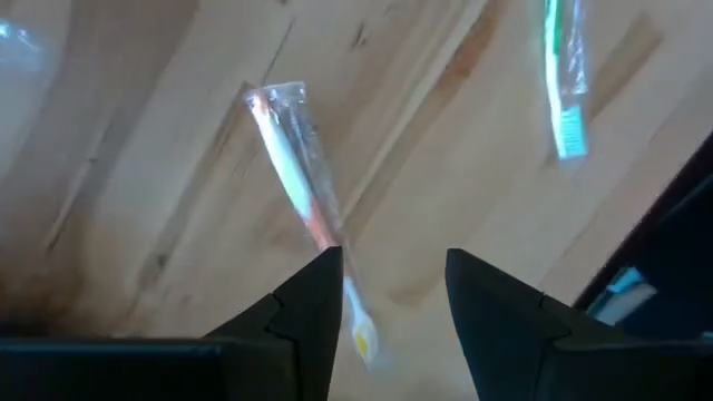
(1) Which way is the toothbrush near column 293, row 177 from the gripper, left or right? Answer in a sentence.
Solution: The toothbrush near column 293, row 177 is positioned to the gripper's left.
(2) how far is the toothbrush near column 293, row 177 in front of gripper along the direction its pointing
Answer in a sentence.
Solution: To be level with the toothbrush near column 293, row 177, the gripper must still advance 9.3cm.
